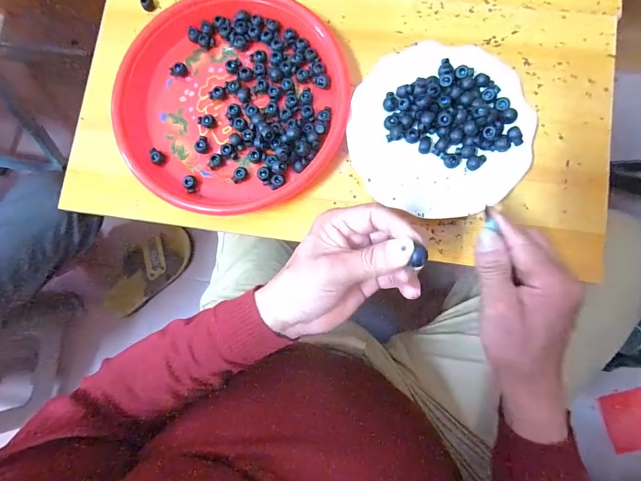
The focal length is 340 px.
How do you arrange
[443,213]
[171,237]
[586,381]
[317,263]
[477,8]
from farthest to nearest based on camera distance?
[586,381] → [171,237] → [477,8] → [443,213] → [317,263]

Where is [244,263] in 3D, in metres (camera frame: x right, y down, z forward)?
(-0.109, 0.033, 0.479)

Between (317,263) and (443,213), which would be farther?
(443,213)

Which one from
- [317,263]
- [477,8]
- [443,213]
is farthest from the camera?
[477,8]

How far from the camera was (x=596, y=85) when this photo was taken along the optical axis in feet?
1.217

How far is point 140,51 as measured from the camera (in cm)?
37.0

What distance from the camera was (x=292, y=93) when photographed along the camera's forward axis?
0.376 metres

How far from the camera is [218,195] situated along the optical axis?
375 mm

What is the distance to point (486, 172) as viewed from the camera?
358 millimetres

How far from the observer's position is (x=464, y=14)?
0.390 meters

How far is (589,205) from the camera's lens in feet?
1.162

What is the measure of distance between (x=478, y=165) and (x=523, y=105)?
7.4cm

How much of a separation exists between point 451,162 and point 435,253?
0.320 feet

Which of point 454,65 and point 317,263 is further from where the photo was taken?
point 454,65

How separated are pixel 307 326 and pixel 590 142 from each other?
1.176 ft

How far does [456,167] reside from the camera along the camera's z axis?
1.201 feet

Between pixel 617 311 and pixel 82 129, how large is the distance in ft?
4.466

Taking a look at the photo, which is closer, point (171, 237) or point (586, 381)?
point (171, 237)

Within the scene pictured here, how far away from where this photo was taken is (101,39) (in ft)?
1.359

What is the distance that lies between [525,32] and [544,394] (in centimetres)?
37.0

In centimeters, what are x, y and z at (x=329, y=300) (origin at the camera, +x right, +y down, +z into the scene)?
(0.6, 4.4, 24.7)

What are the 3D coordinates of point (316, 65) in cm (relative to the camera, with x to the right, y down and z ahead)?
(-0.5, -19.6, 37.9)

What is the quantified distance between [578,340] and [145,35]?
1.314 metres
